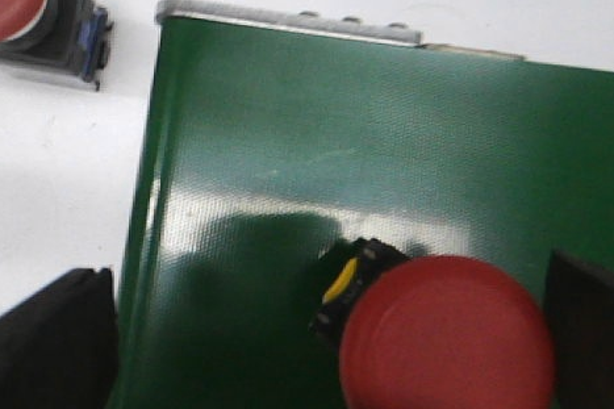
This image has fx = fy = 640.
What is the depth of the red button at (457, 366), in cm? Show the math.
Real size ≈ 3.7 cm
Endpoints: (341, 366), (554, 366)
Apparent size = 554 − 341 = 213 px
Distance = focal length × real size ÷ apparent size = 640 × 3.7 ÷ 213 = 11.1 cm
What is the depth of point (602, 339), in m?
0.09
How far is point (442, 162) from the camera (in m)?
0.19
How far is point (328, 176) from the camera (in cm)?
19.1
